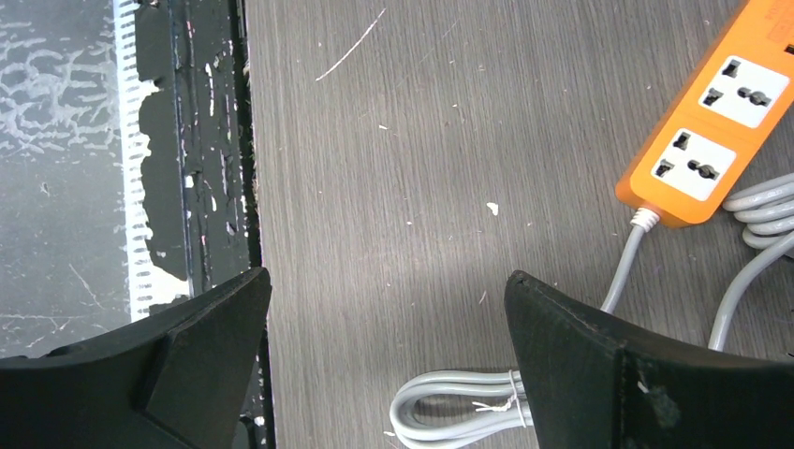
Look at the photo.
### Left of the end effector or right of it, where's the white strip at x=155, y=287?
left

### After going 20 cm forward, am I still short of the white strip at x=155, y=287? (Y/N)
N

